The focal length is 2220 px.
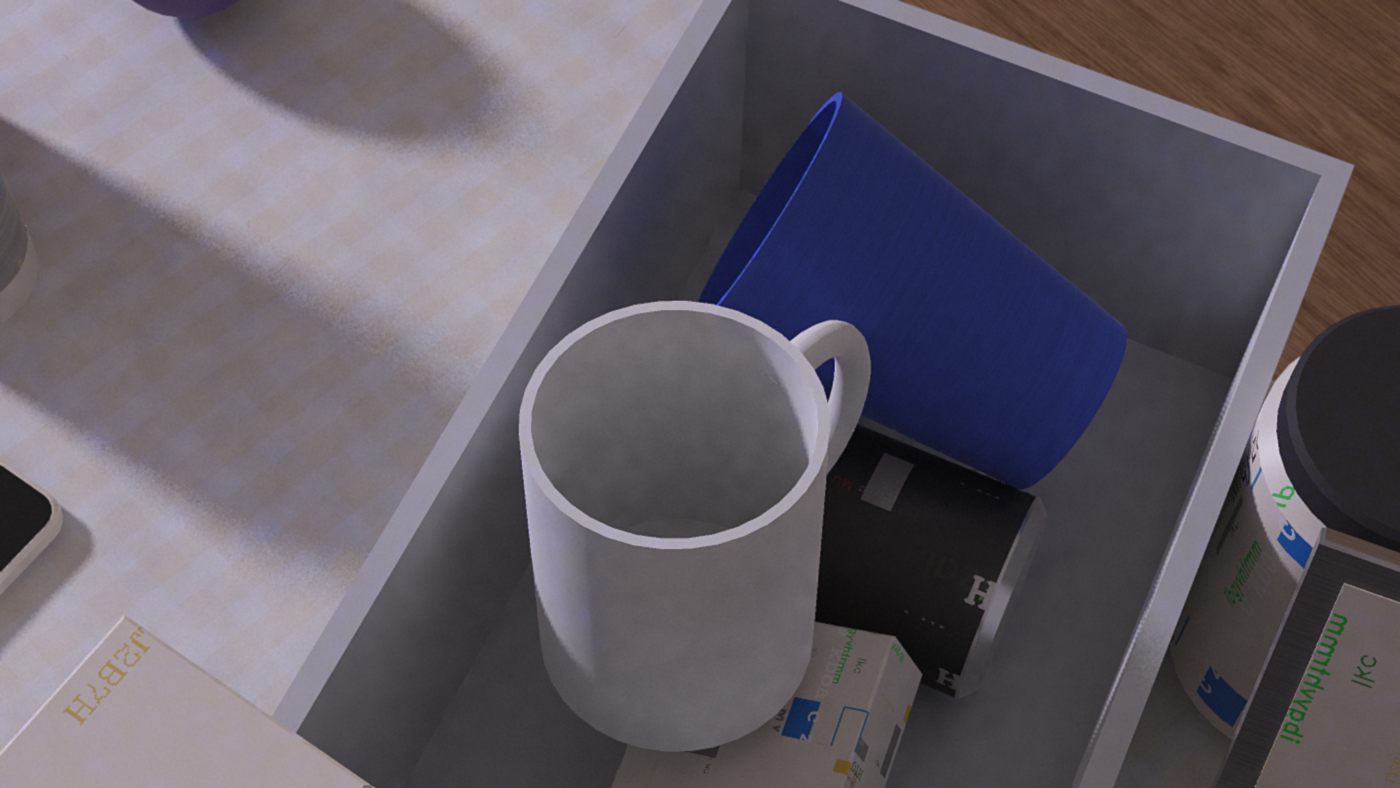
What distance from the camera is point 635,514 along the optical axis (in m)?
0.652

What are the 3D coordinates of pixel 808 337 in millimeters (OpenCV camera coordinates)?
(29, -15, 592)

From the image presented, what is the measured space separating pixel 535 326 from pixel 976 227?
0.429ft

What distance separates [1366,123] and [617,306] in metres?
1.457

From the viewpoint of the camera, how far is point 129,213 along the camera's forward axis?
2.584ft

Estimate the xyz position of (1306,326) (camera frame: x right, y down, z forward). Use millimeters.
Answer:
(514, -57, 1886)

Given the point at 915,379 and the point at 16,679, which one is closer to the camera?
the point at 915,379

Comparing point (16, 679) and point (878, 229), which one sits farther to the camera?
point (16, 679)

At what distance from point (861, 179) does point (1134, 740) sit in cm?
20.2

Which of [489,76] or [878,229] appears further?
[489,76]

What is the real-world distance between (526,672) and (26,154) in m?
0.275

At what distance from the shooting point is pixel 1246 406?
2.017ft

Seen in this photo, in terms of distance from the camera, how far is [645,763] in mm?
637

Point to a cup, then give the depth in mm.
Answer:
(922, 299), 630 mm

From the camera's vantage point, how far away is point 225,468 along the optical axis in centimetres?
73.6

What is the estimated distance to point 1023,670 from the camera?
0.701 meters

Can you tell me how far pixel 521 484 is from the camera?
26.46 inches

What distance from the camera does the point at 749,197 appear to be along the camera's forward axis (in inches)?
31.16
